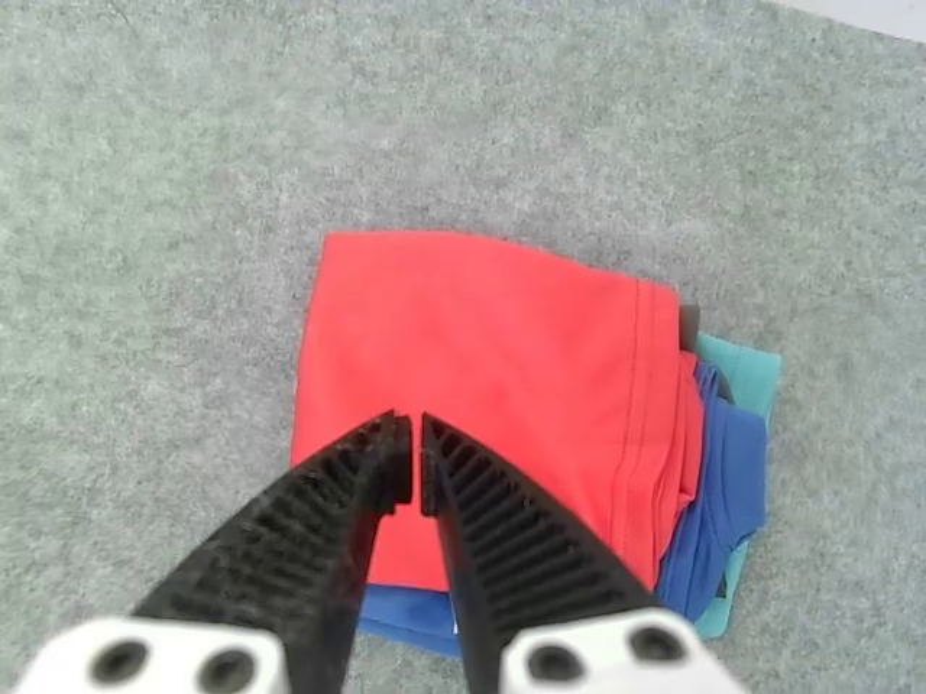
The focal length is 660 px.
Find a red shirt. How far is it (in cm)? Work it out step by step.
Location: (478, 347)
Edge pixels: (309, 315), (699, 451)
Size in the image = sqrt((699 - 309)**2 + (451 - 315)**2) = 413 px
Real size ~ 17.3 cm
Distance from the camera = focal length * real size / size in the image = 660 * 17.3 / 413 = 27.6 cm
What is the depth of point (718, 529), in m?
0.273
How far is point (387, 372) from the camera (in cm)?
27.4
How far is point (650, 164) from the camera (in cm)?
35.9
